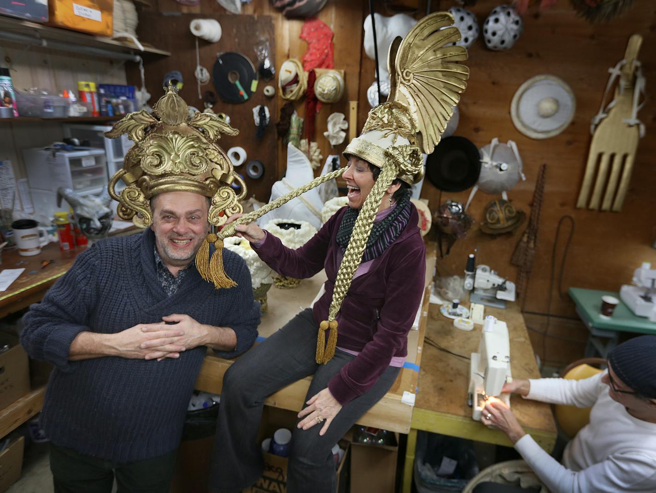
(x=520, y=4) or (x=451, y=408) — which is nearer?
(x=451, y=408)

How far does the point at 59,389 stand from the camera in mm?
1286

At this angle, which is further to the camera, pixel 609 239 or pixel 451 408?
pixel 609 239

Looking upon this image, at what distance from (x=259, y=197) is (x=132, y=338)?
250cm

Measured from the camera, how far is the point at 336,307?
133 cm

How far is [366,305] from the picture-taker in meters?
1.45

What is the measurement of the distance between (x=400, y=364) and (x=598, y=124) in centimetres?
236

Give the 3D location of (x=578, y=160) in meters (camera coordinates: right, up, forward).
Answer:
(1.78, 0.61, 2.88)

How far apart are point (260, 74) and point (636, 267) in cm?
321

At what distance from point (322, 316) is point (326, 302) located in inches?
2.2

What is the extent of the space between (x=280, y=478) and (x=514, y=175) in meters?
2.49

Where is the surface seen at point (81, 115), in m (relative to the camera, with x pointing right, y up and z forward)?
(-1.68, 0.89, 2.76)

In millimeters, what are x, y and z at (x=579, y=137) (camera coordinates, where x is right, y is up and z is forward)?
(1760, 760, 2836)

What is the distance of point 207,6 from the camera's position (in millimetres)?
3293

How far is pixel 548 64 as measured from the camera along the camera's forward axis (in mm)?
2756

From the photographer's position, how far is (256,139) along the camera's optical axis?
137 inches

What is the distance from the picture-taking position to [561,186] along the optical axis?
2.96 metres

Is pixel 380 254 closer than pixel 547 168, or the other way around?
pixel 380 254

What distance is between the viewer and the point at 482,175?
3004 mm

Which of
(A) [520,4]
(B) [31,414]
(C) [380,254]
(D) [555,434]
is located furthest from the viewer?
(A) [520,4]

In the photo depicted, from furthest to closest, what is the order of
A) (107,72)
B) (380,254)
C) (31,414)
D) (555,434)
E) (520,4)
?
(107,72) > (520,4) > (31,414) > (555,434) > (380,254)

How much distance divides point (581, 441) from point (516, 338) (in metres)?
0.94

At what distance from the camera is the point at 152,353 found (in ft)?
4.24
